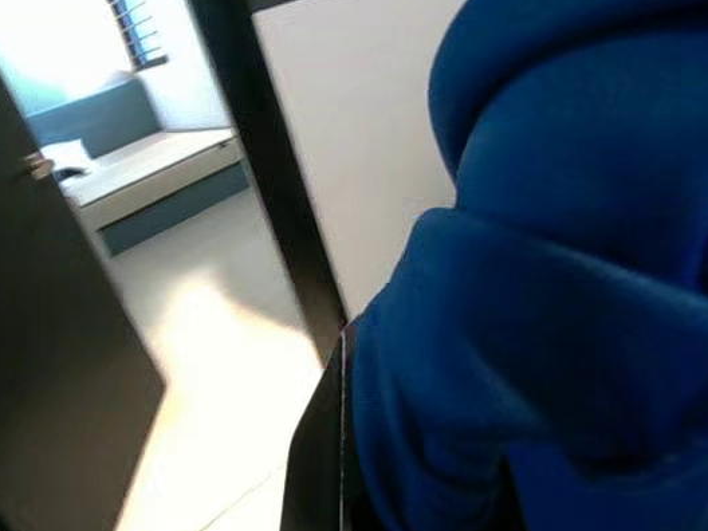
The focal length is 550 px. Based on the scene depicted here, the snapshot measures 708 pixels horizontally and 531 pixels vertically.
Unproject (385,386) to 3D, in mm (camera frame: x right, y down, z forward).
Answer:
(4, 15, 68)

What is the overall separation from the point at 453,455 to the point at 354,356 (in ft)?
0.067

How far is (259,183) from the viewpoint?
105.8 cm

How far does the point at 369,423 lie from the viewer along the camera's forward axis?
6.8cm

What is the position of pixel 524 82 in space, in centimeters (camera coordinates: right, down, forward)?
(2.0, -2.1, 6.4)

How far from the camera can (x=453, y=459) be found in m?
0.062

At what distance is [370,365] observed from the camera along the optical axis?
0.072 meters

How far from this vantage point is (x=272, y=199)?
3.458 ft

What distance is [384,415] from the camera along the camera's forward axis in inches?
2.64

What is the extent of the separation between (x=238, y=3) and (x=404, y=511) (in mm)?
945

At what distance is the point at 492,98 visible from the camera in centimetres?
6.7

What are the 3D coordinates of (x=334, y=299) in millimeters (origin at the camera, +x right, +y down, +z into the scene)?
(-40, 68, 1080)

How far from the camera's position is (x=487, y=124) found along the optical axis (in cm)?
6.7

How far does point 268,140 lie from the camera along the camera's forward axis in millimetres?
974

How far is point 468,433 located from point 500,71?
0.042 metres
